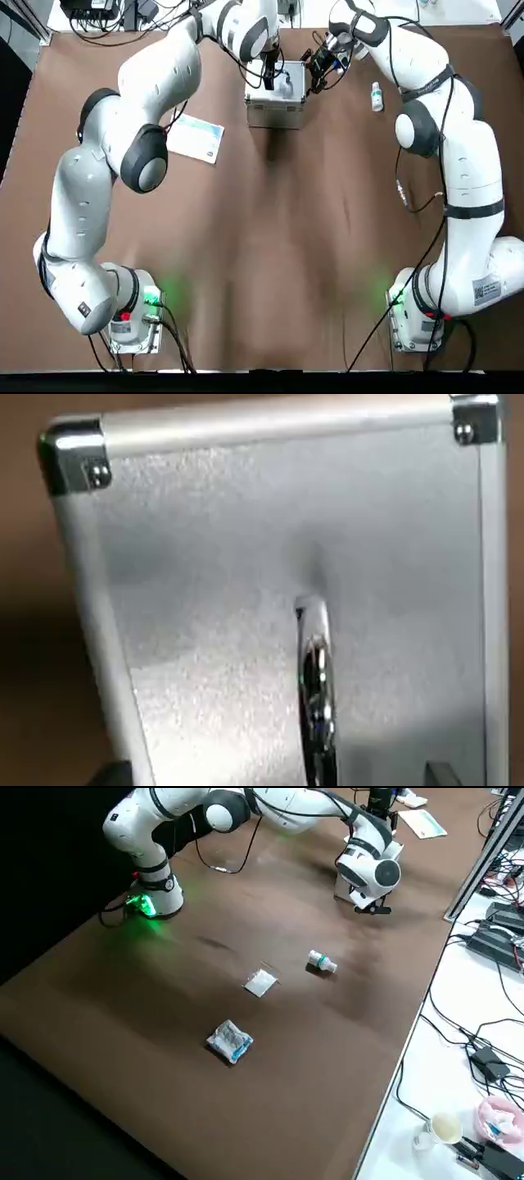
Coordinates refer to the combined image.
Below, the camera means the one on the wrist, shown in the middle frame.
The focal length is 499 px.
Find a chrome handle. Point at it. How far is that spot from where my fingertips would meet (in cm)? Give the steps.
Where the fingertips would meet: at (282, 770), depth ≈ 15.6 cm
Chrome handle: at (318, 735), depth ≈ 16.2 cm
Forward = object depth - fingertip depth = 16.2 - 15.6 = 0.6 cm
Right of the fingertips ≈ 1.1 cm
Down from the fingertips ≈ -0.9 cm
Straight-line distance = √(forward² + right² + down²) = √(0.6² + 1.1² + (-0.9)²) = 1.5 cm
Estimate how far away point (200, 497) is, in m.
0.160
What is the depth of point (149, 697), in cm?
17.4
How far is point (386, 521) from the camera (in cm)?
17.2
